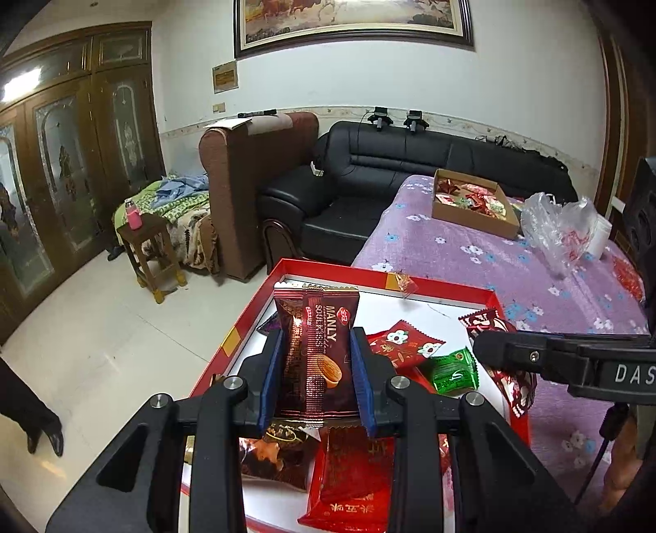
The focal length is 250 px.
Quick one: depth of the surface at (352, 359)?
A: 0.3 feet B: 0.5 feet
A

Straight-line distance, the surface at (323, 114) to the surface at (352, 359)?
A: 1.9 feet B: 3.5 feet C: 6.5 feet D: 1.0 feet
C

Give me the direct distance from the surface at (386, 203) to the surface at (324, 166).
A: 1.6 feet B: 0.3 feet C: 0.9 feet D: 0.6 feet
A

